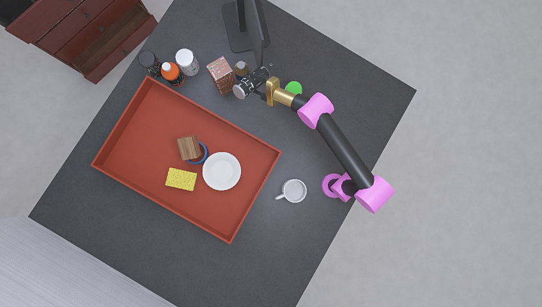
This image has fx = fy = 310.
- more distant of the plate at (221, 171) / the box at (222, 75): The plate
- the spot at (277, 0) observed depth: 2.16 m
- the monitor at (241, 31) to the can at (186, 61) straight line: 0.28 m
